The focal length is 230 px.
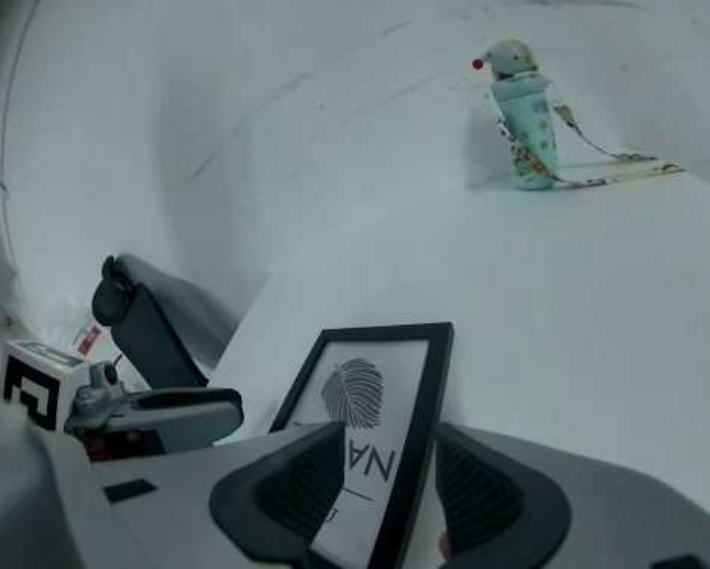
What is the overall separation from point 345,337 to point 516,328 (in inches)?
6.61

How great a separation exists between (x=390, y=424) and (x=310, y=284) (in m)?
0.32

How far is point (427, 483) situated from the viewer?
106mm

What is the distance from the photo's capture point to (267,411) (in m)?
0.24

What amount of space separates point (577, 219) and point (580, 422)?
0.800 feet

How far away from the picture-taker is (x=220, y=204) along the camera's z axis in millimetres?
511

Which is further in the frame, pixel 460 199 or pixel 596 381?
pixel 460 199

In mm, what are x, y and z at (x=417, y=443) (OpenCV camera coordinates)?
(39, 103, 123)

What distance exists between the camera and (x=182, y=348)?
680 mm

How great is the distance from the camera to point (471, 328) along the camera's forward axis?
18.0 centimetres

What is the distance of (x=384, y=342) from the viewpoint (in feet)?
0.69

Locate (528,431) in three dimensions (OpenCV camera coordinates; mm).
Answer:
(105, 89, 98)

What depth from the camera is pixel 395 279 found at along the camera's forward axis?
0.966ft

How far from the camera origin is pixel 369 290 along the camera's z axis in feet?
1.01

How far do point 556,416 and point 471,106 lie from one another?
46.4 cm

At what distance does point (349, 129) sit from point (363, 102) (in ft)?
0.18

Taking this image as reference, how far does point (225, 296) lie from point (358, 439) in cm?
70.0

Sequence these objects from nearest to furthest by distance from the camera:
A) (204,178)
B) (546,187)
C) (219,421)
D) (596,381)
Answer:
(596,381) < (219,421) < (546,187) < (204,178)

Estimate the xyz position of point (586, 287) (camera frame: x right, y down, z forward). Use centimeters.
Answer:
(19.8, -0.3, 13.9)

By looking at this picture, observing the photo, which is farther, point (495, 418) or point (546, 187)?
point (546, 187)

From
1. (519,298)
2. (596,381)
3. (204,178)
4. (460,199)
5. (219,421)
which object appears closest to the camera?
(596,381)

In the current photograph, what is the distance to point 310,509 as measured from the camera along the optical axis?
2.55 inches

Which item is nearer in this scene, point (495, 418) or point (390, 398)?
point (495, 418)
